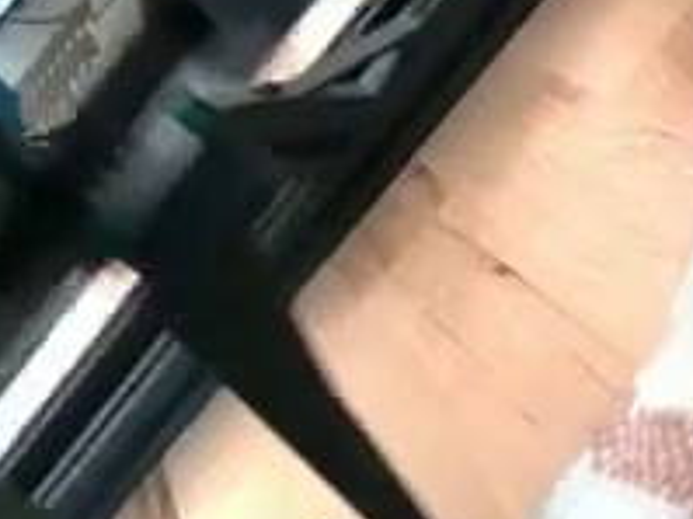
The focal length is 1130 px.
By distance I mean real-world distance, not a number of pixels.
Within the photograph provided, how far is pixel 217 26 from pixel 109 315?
28.7cm

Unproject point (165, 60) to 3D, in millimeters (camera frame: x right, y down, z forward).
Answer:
(-26, -29, 171)

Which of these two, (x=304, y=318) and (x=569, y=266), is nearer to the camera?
(x=569, y=266)

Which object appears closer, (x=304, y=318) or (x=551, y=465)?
(x=551, y=465)

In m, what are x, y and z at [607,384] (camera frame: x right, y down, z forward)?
(0.056, 0.027, 0.240)

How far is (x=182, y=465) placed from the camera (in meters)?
0.377

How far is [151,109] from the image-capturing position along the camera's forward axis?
172 millimetres

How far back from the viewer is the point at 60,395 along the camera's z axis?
1.322ft

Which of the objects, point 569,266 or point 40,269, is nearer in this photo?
point 40,269

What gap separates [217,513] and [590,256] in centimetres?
14.2

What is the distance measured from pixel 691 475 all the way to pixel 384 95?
0.298m

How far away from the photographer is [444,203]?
0.341 meters

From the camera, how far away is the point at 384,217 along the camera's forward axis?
36.6 cm

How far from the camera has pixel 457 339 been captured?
294 mm

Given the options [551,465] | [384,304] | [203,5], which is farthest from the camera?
[384,304]

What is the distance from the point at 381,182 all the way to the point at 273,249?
0.138 ft

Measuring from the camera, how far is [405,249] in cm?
34.3

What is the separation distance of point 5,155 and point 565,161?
0.177 m

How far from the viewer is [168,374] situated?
1.270 feet

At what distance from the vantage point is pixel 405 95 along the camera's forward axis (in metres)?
0.371

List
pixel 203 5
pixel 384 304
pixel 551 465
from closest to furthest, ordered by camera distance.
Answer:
pixel 203 5
pixel 551 465
pixel 384 304

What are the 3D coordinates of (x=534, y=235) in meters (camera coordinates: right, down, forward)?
(0.049, -0.006, 0.294)

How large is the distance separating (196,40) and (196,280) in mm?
34
